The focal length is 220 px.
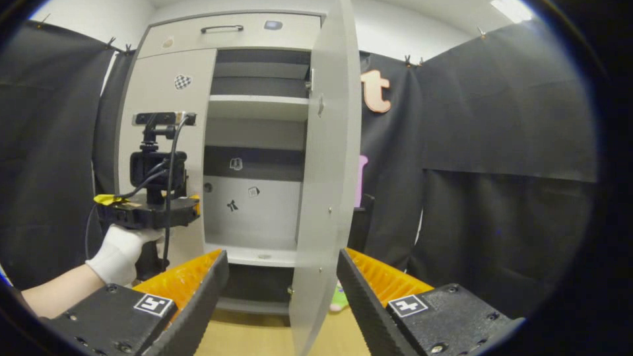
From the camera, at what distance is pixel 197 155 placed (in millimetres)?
405

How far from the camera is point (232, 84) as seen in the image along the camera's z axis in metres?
0.659

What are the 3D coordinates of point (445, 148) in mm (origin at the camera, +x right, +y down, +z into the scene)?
(674, -162, 934)

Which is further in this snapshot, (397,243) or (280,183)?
(397,243)

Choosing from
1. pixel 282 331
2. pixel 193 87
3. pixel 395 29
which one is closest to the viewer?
pixel 193 87

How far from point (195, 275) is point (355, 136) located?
0.198 metres

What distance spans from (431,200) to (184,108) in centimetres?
119.3

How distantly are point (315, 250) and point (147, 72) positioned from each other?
2.001 ft

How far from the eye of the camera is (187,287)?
0.275ft

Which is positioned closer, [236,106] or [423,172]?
[236,106]

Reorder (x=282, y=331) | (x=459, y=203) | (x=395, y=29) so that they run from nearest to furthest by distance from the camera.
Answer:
(x=282, y=331), (x=459, y=203), (x=395, y=29)

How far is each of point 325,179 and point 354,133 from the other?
0.347 ft

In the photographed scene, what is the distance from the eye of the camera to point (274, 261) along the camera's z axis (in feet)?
1.748

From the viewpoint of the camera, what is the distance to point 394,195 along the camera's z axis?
110.0 centimetres

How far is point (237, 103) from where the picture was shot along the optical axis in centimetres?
43.1

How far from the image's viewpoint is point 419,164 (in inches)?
43.48

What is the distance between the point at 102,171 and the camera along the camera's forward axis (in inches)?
25.81

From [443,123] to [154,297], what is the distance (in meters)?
1.216

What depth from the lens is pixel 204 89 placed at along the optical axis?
0.389 metres

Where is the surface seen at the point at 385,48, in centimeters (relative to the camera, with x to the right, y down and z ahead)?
(49.3, -92.5, 107.6)

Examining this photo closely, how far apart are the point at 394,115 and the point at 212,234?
1106 mm

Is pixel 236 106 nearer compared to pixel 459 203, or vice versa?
pixel 236 106

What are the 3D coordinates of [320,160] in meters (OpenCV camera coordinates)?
(0.007, -0.031, 0.335)
